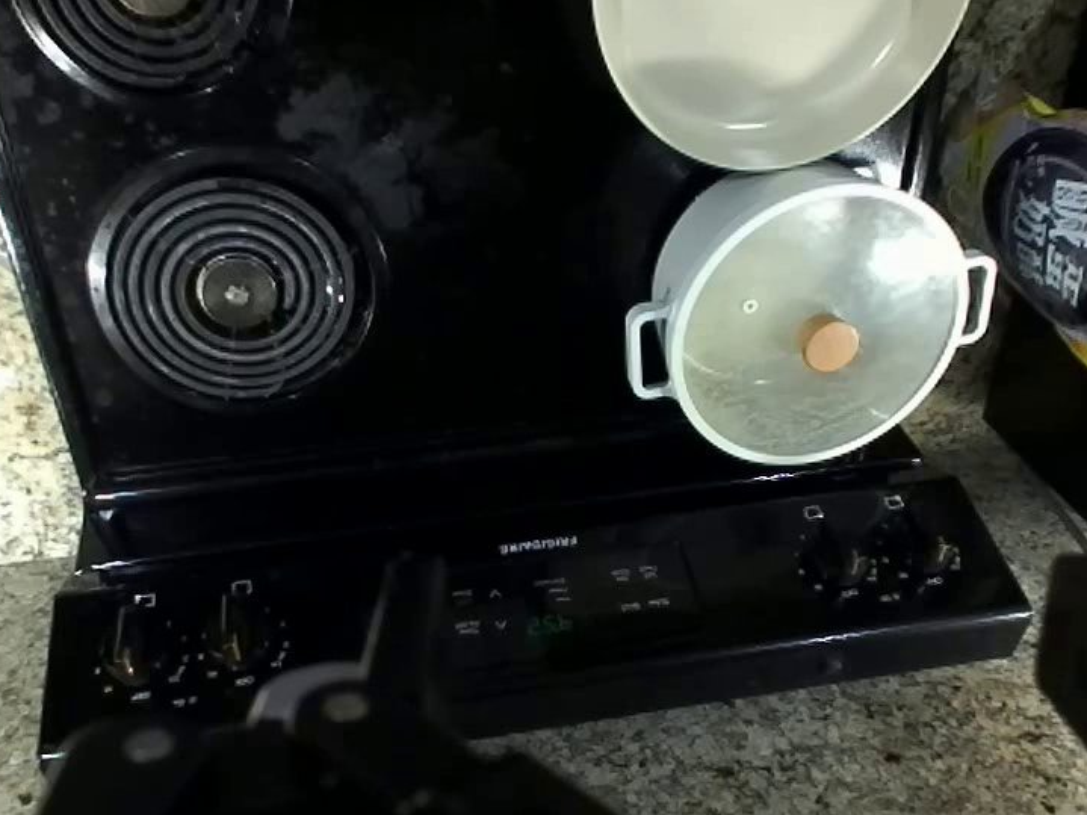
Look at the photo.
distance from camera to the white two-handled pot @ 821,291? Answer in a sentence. The z-distance from the camera to the white two-handled pot @ 821,291 is 86.4 cm.
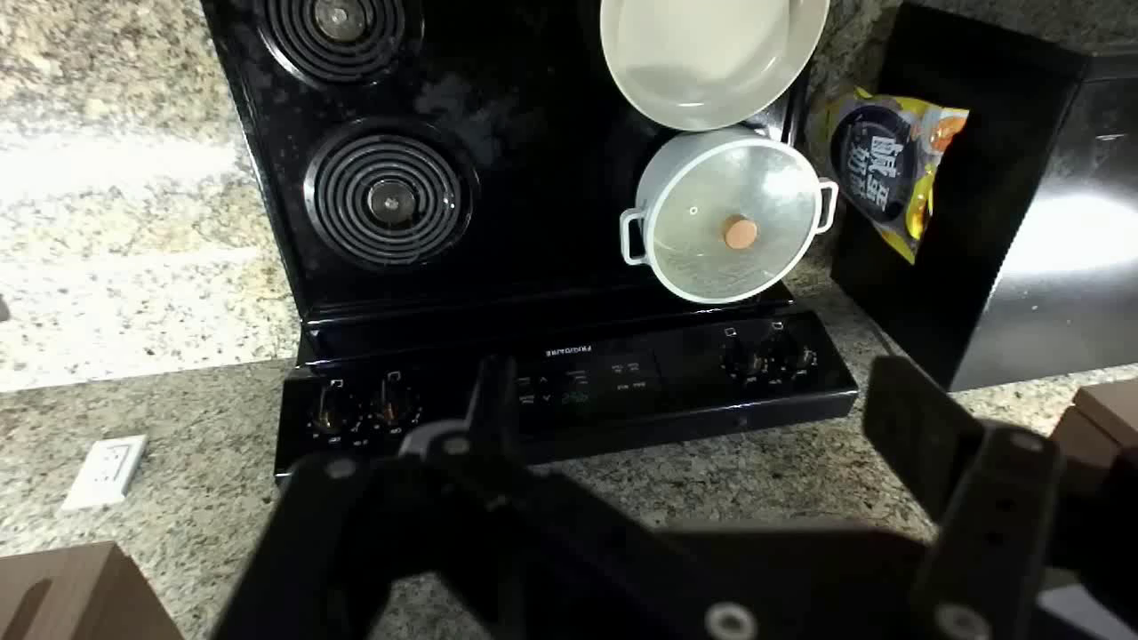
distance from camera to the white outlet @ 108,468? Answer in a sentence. The z-distance from the camera to the white outlet @ 108,468 is 84.7 cm.
